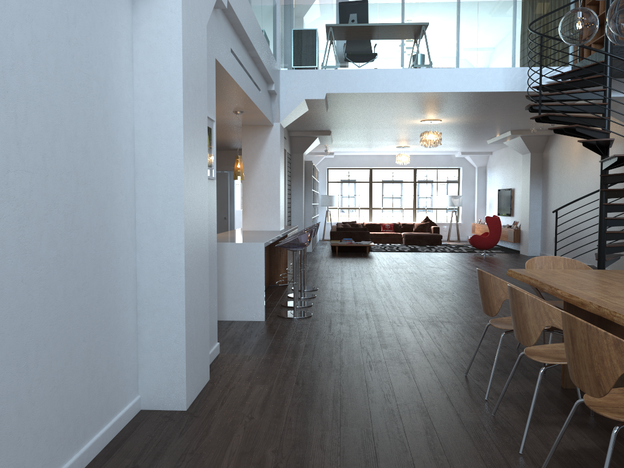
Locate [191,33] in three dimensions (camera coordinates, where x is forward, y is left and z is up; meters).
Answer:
(3.42, 0.77, 1.27)

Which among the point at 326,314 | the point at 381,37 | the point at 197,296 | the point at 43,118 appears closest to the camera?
the point at 43,118

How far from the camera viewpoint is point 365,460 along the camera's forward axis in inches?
107

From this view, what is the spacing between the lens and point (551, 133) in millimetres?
12551

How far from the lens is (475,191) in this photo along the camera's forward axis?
61.3ft

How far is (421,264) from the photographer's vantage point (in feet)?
37.9

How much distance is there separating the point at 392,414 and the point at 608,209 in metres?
5.29

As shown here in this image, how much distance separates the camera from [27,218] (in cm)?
216

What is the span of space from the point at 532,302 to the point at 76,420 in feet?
7.68

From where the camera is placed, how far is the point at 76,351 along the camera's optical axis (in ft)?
8.44

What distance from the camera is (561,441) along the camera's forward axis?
9.63 ft

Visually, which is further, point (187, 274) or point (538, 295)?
point (538, 295)

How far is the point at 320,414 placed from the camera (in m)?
3.31

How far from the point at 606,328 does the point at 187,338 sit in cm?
284

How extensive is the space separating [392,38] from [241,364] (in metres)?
5.94

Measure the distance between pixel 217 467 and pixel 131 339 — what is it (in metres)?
1.01

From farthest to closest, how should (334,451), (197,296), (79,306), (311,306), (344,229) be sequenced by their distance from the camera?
(344,229) > (311,306) > (197,296) > (334,451) > (79,306)

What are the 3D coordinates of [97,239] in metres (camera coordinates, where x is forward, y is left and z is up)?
(2.79, 1.11, -0.03)

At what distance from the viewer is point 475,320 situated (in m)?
5.99

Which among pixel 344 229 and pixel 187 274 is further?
pixel 344 229

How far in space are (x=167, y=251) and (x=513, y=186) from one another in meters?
14.0

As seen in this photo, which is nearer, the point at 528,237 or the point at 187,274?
the point at 187,274

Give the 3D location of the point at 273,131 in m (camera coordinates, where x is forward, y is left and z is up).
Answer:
(8.42, 0.60, 1.59)
